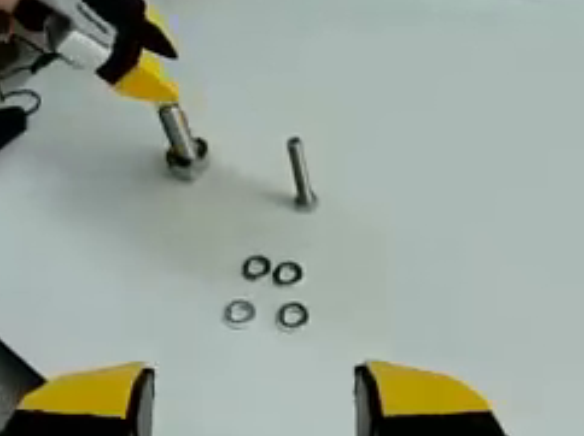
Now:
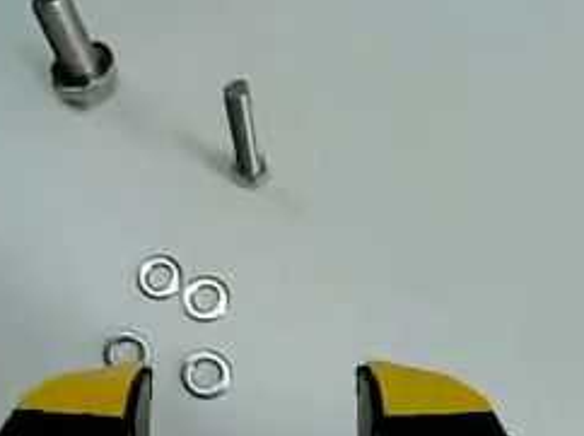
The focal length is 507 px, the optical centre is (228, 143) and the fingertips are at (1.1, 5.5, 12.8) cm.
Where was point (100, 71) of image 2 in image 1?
[199, 156]
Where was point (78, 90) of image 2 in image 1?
[185, 169]
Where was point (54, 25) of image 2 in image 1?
[171, 125]
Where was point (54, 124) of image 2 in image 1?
[162, 194]
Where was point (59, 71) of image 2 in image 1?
[173, 156]
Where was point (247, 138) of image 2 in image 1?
[303, 178]
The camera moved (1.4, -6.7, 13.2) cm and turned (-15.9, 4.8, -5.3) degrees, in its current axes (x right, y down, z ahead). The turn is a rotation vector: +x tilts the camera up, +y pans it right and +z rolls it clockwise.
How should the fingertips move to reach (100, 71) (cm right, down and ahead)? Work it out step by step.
Same point in image 1: (199, 156)
Lens distortion: small
Without the rotation = (199, 156) rotated by (15.9, -4.8, 5.3) degrees = (160, 7)
Parallax in y = 7 - 71 = -64 px
Pixels from centre = 7 - 143 = -136 px
Depth = (focal length × move down - pixels from centre × move ahead) / parallax = (507 × (-6.7) - (-136) × 13.2) / (-64) = (-3396.9 - (-1795.2)) / (-64) = -1601.7 / (-64) = 25.0 cm
Right of the camera ≈ -6.5 cm
Down from the camera ≈ -3.7 cm
From the fingertips = (right, down, depth) - fingertips = (-6.5, -3.7, 25.0) - (1.1, 5.5, 12.8) = (-7.6, -9.2, 12.2) cm
Between the fingers? no
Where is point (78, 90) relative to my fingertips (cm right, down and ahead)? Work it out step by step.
Same point in image 1: (185, 169)
Lens distortion: small
Without the rotation = (185, 169) rotated by (15.9, -4.8, 5.3) degrees = (144, 20)
Parallax in y = 20 - 90 = -70 px
Pixels from centre = 20 - 143 = -123 px
Depth = (focal length × move down - pixels from centre × move ahead) / parallax = (507 × (-6.7) - (-123) × 13.2) / (-70) = (-3396.9 - (-1623.6)) / (-70) = -1773.3 / (-70) = 25.3 cm
Right of the camera ≈ -7.8 cm
Down from the camera ≈ -2.8 cm
From the fingertips = (right, down, depth) - fingertips = (-7.8, -2.8, 25.3) - (1.1, 5.5, 12.8) = (-8.9, -8.3, 12.5) cm
Between the fingers? no
